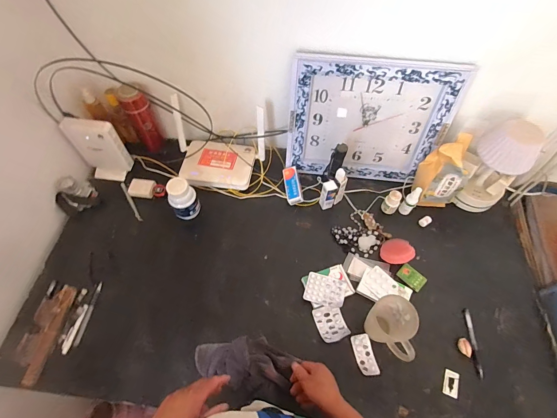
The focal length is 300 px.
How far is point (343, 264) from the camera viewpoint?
2.387 feet

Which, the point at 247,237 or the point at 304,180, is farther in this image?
the point at 304,180

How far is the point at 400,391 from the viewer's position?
1.930 feet

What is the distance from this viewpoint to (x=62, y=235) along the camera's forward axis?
774 millimetres

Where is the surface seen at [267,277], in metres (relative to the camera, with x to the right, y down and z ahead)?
(-0.026, 0.162, 0.710)

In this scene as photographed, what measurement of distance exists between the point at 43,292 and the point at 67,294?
73 mm

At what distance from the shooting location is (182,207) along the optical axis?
2.432ft

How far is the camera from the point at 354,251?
743 mm

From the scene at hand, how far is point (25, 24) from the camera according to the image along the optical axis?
1.988ft

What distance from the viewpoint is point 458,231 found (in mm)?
768

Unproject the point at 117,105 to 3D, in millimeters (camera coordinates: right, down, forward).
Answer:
(-427, -273, 798)

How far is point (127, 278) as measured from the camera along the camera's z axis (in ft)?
2.332

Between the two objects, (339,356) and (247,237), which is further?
(247,237)

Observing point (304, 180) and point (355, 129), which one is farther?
point (304, 180)

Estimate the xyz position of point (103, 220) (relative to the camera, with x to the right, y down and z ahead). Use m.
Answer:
(-0.455, 0.031, 0.785)

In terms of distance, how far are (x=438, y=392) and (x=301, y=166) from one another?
60.3 cm

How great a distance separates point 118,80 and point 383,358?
89.0 centimetres

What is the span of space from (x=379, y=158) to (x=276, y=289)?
45.1cm

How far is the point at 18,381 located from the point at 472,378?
91.3 centimetres

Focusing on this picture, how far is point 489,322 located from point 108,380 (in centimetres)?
80.8

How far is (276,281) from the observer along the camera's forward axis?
0.704 m
